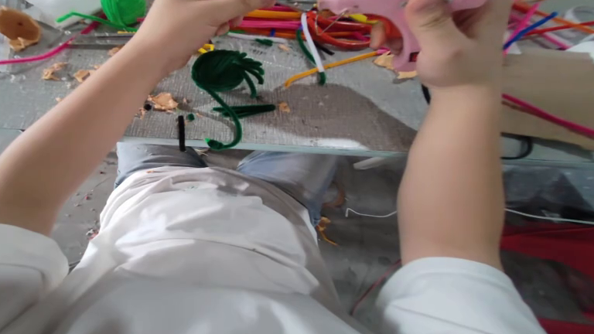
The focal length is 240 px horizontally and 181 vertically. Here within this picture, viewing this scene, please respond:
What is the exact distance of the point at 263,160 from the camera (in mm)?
561

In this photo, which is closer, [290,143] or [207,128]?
[207,128]

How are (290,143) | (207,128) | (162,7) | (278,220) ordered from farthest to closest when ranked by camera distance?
(278,220) → (290,143) → (207,128) → (162,7)

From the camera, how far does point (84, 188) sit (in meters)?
0.886

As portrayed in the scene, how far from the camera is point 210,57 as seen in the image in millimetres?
220

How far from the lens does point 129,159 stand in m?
0.438

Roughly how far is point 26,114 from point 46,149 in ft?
0.361

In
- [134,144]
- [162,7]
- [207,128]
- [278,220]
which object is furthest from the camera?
[134,144]

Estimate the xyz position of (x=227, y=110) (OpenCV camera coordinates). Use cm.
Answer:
(-7.0, -7.8, 24.4)

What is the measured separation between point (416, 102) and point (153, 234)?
40.1cm

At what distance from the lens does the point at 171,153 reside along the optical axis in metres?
0.479

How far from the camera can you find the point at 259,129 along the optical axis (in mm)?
268

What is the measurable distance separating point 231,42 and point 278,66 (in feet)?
0.257

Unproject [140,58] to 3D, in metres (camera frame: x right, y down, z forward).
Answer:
(-0.118, -0.113, 0.154)

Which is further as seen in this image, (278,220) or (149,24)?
(278,220)

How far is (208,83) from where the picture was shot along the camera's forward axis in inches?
8.66

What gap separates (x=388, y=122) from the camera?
12.98 inches

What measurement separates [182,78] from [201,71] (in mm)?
64

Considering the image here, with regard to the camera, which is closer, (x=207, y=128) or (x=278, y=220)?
(x=207, y=128)

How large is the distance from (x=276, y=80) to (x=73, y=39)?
272mm

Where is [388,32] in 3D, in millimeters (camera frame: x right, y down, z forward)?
(76, -151, 225)

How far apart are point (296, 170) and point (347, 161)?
88.6 cm

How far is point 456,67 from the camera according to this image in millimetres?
219
